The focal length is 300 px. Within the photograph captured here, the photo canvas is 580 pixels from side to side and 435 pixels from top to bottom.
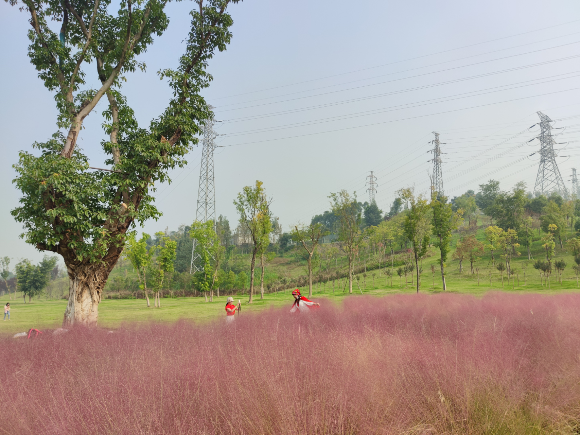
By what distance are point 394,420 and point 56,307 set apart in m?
37.5

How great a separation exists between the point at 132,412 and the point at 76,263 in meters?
8.51

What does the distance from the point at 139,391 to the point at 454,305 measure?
37.5 ft

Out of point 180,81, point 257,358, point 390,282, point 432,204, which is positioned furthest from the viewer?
point 390,282

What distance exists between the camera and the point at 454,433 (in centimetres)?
338

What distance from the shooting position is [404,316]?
10148mm

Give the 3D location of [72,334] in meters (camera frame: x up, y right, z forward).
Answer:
(-3.15, -5.88, 8.19)

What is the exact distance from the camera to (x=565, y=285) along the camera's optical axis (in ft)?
86.4

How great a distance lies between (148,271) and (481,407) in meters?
45.2

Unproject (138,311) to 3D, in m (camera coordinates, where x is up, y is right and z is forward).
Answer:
(-7.96, -12.85, 25.69)

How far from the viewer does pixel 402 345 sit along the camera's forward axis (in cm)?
516

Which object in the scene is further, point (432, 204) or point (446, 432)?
point (432, 204)

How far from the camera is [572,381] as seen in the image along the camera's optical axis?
4.26m

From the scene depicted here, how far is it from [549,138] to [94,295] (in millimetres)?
78808

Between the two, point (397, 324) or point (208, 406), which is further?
point (397, 324)

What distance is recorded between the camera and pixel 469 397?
3.81 meters

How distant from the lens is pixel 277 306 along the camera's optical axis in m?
16.8

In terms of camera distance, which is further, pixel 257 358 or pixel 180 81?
pixel 180 81

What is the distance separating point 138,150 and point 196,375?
27.3 feet

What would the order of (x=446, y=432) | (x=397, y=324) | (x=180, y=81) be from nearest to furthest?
1. (x=446, y=432)
2. (x=397, y=324)
3. (x=180, y=81)

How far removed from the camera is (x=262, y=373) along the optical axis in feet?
12.3

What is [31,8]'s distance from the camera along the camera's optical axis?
1032cm

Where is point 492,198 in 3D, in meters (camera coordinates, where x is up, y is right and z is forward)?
(4.62, 49.54, 74.25)
